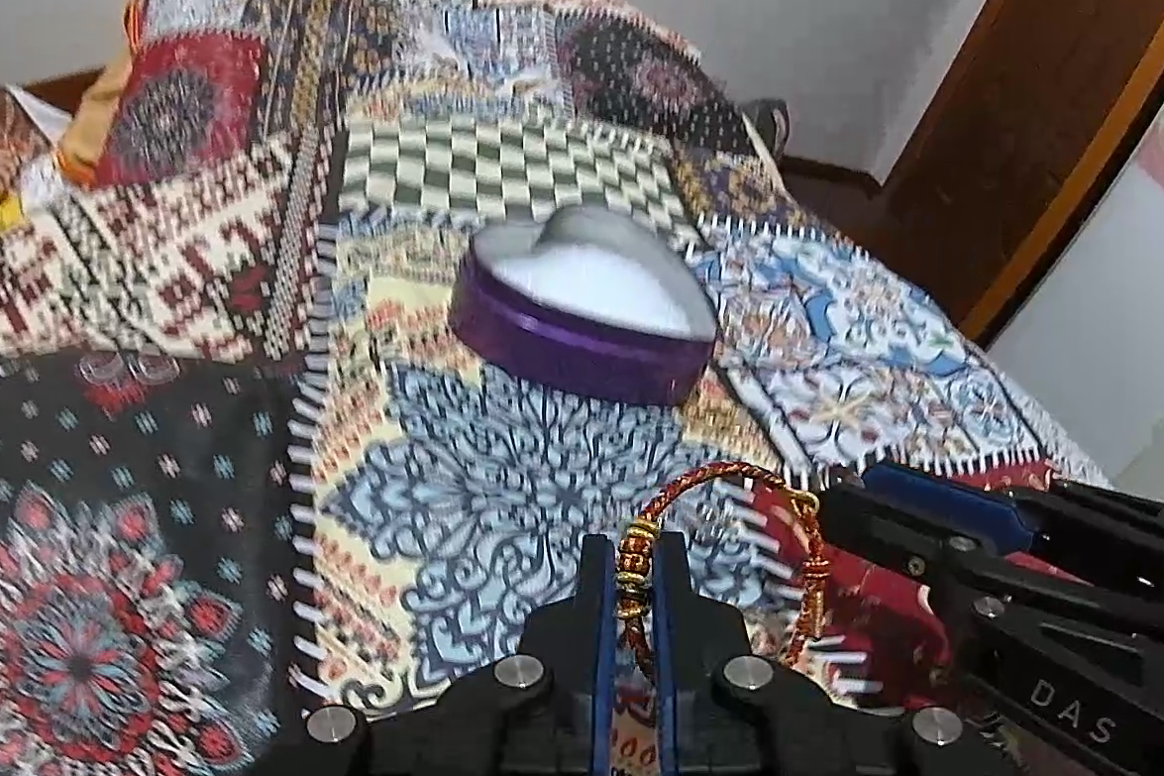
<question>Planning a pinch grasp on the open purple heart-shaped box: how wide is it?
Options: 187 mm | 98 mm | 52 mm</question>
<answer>98 mm</answer>
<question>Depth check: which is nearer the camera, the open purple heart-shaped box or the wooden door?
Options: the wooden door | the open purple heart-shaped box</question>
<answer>the open purple heart-shaped box</answer>
